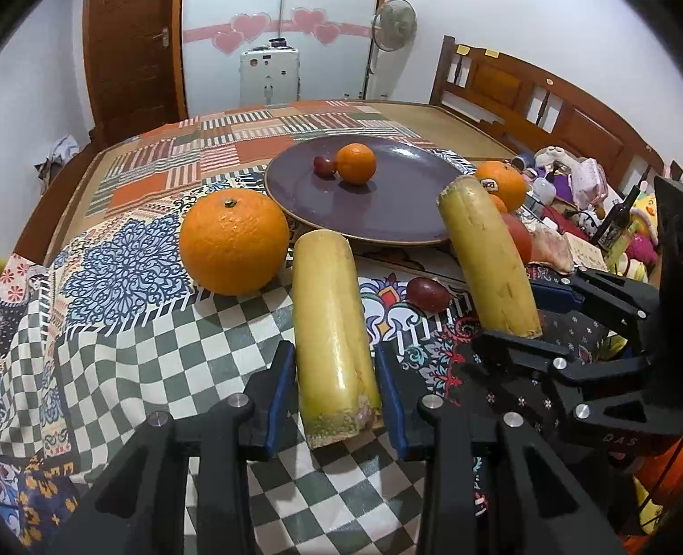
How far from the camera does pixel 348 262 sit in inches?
5.59

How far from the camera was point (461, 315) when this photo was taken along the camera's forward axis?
6.44 inches

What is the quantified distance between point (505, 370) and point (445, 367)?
0.042 metres

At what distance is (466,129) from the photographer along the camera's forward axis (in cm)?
117.1

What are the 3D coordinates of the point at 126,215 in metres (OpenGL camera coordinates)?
(-0.221, 0.064, -0.213)

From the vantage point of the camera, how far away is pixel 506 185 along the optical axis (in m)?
0.230

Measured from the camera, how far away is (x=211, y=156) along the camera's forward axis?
67.7cm

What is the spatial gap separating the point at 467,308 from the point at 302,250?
4.43 inches

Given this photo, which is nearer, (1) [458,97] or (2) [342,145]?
(2) [342,145]

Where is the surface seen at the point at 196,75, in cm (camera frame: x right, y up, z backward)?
(-99.2, 140.1, -129.7)

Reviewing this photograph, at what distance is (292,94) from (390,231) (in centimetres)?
169.1

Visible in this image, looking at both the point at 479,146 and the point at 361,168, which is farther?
the point at 479,146

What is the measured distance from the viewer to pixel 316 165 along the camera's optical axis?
0.244m

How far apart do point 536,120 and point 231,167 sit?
54.01 inches

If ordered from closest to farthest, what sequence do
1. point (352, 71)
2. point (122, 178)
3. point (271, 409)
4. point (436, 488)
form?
1. point (436, 488)
2. point (271, 409)
3. point (122, 178)
4. point (352, 71)

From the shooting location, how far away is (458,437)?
0.061 meters

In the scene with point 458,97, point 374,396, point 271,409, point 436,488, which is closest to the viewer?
point 436,488

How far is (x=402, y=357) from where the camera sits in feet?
0.469

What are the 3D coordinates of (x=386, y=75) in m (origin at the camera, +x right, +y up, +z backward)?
(0.364, 1.589, -1.705)

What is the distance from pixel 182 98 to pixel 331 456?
2.109 meters

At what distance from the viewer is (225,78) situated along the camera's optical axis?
1.423 metres

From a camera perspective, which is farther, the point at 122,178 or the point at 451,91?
the point at 451,91

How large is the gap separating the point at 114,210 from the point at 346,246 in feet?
2.239
